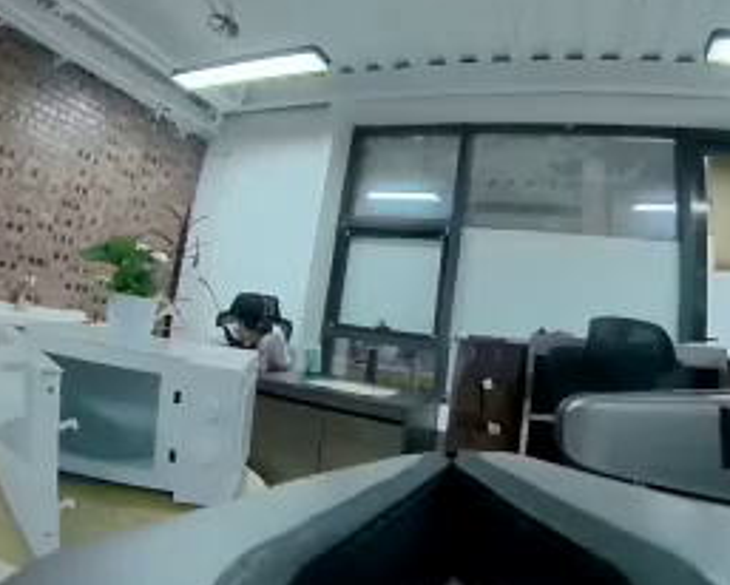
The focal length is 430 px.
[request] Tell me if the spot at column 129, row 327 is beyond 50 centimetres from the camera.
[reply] Yes
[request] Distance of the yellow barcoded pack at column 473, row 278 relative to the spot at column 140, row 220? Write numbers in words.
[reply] Not found
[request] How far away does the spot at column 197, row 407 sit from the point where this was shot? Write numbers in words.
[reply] Seventy-three centimetres
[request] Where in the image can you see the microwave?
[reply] column 149, row 416
